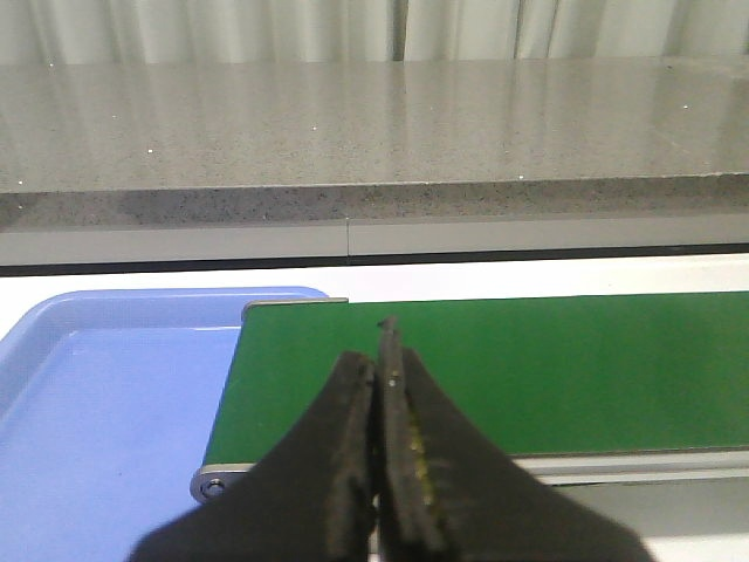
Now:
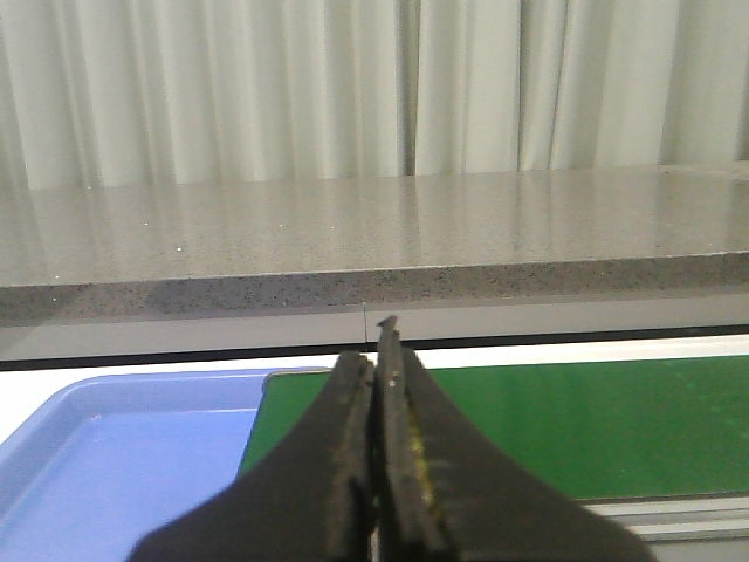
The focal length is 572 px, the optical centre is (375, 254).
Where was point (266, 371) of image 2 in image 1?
[246, 293]
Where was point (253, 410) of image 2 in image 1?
[233, 330]
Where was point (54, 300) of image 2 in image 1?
[20, 208]
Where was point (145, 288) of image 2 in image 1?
[116, 198]
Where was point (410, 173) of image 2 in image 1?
[399, 58]
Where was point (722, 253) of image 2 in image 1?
[717, 174]
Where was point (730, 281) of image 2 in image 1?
[721, 202]
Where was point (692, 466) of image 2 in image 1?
[663, 417]
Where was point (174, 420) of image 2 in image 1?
[155, 338]
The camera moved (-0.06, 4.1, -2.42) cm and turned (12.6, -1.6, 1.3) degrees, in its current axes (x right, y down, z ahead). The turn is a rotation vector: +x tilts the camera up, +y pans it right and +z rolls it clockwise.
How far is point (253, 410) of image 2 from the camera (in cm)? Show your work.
Same point in image 1: (233, 330)
Lens distortion: small
Corrected for the turn = (233, 330) rotated by (-12.6, 1.6, -1.3) degrees = (246, 466)
Disparity in y = 466 - 410 = 56 px
Pixels from centre = 466 - 254 = 212 px
Depth = (focal length * move down - pixels from centre * move ahead) / disparity = (572 * 4.1 - 212 * (-2.42)) / 56 = (2345.2 - (-513.04)) / 56 = 2858.24 / 56 = 51.0 cm
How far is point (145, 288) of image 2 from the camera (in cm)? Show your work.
Same point in image 1: (116, 198)
Lens distortion: small
Corrected for the turn = (116, 198) rotated by (-12.6, 1.6, -1.3) degrees = (134, 330)
Disparity in y = 330 - 288 = 42 px
Pixels from centre = 330 - 254 = 76 px
Depth = (focal length * move down - pixels from centre * move ahead) / disparity = (572 * 4.1 - 76 * (-2.42)) / 42 = (2345.2 - (-183.92)) / 42 = 2529.12 / 42 = 60.2 cm
